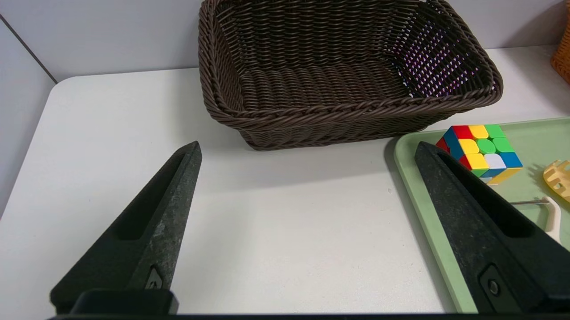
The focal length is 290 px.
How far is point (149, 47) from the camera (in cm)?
38.7
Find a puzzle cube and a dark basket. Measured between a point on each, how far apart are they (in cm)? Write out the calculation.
Puzzle cube: pixel (481, 151), depth ~ 28.9 cm
Dark basket: pixel (347, 67), depth ~ 41.9 cm
Offset across the image ~ 16.6 cm
Depth offset = 41.9 - 28.9 = 13.0 cm
Total distance = sqrt(offset across the image**2 + depth offset**2) = sqrt(16.6**2 + 13.0**2) = 21.1 cm
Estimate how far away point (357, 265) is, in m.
0.28
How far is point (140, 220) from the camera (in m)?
0.08
